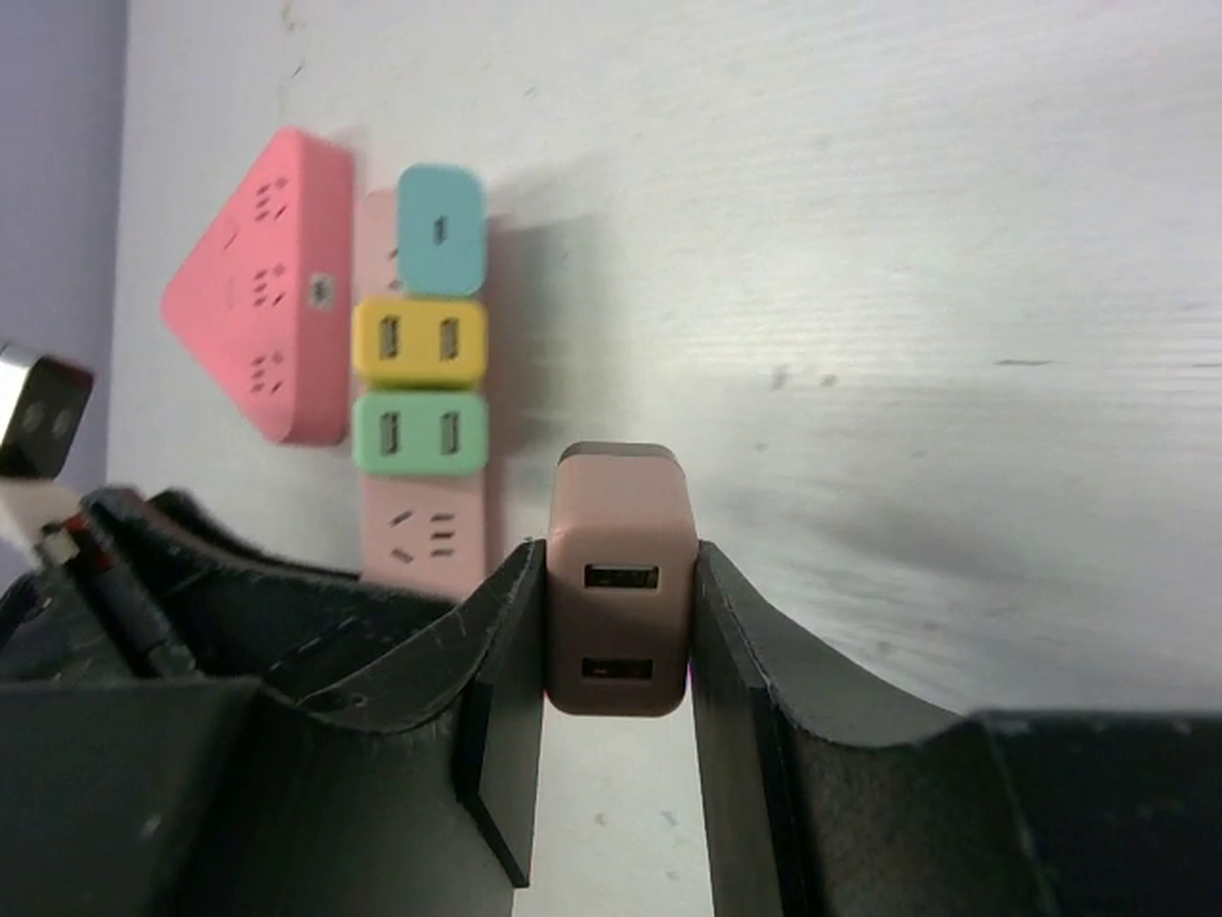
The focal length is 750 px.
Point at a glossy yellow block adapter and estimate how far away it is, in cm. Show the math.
Pixel: (409, 342)
Edge pixels: (354, 340), (485, 345)
Span in the image = √((485 − 354)² + (345 − 340)²) = 131 px
Real span ≈ 3.9 cm
Depth = focal length × real span / span in the image = 750 × 3.9 / 131 = 22.3 cm
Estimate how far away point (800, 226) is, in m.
0.209
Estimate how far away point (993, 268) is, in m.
0.176
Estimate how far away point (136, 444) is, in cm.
57.8
